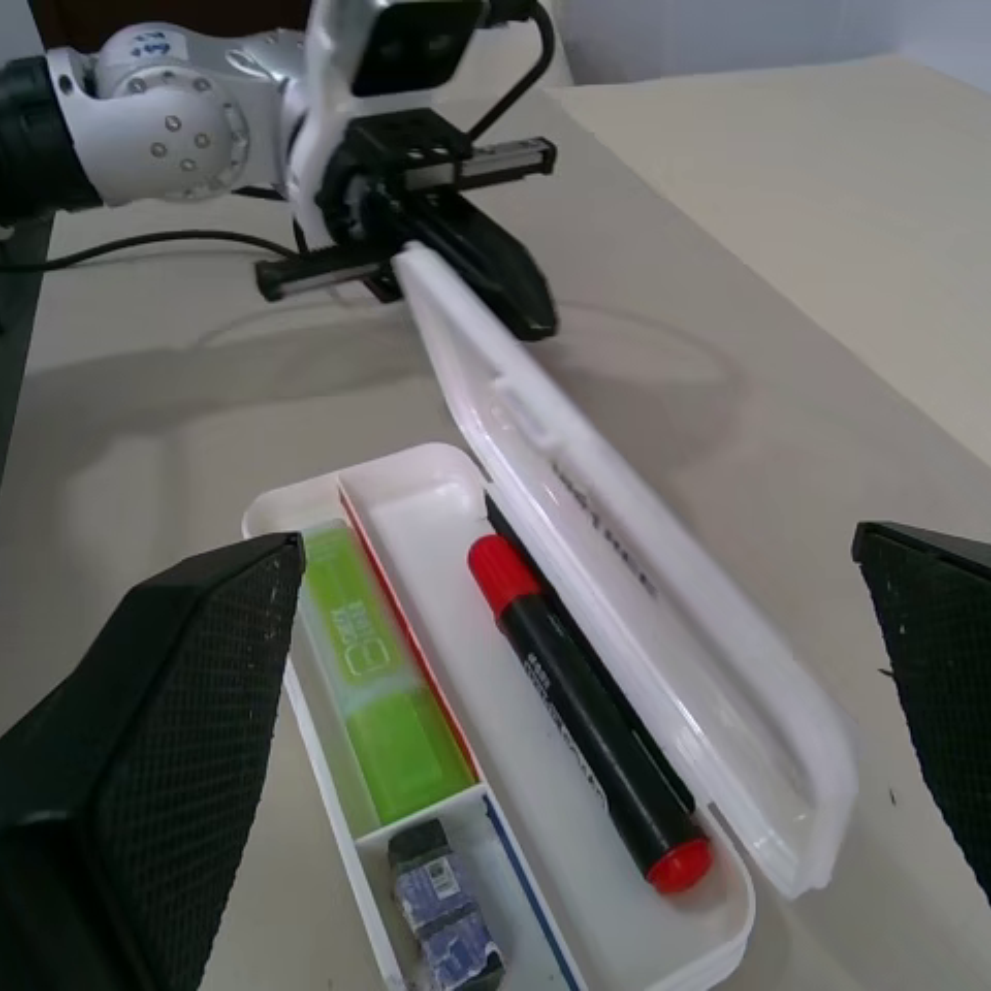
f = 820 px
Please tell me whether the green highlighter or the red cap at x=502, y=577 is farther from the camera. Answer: The red cap
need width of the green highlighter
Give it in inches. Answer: 1.0 inches
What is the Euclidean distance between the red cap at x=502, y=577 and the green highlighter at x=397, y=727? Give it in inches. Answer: 2.4 inches
